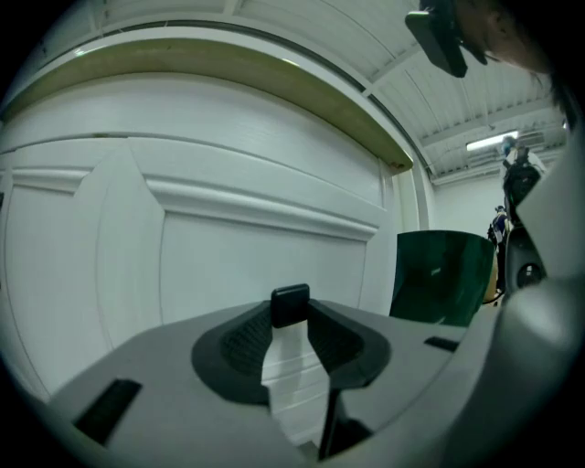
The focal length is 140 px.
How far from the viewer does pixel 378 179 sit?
18.2cm

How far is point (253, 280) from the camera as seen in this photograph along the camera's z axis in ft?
0.333

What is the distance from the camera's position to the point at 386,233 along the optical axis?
161 millimetres

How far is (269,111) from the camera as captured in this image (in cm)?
10.6

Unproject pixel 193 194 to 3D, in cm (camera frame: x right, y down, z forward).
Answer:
(-7.0, -2.9, 8.4)

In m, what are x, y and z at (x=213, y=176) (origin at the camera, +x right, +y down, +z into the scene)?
(-0.058, -0.043, 0.091)

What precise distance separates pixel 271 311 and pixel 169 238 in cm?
9.2

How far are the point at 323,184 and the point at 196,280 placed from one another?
0.440ft

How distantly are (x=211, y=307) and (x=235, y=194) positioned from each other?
88 mm

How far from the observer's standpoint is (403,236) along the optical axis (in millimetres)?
492

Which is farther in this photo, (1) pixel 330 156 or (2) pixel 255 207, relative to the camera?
(1) pixel 330 156

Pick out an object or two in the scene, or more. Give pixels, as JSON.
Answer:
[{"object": "dark green container", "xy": [443, 274]}]

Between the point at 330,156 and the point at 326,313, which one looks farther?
the point at 330,156

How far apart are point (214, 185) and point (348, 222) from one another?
0.125 meters

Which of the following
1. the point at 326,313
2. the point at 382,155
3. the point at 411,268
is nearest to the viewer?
the point at 326,313

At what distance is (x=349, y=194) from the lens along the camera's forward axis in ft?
0.450

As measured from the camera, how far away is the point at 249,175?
0.102 meters

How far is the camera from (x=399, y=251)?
537mm
